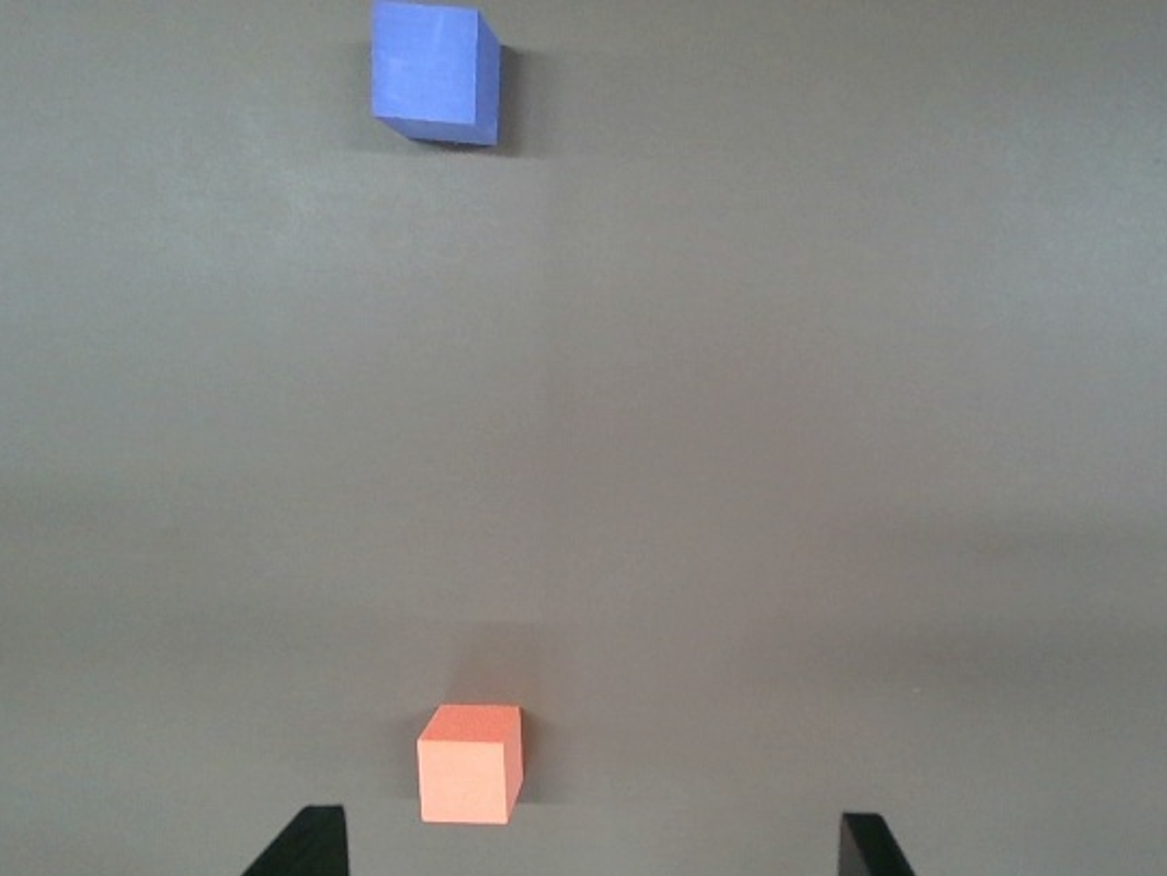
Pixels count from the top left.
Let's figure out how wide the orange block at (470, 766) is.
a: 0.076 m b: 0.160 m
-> a
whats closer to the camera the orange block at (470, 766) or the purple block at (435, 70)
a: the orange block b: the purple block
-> b
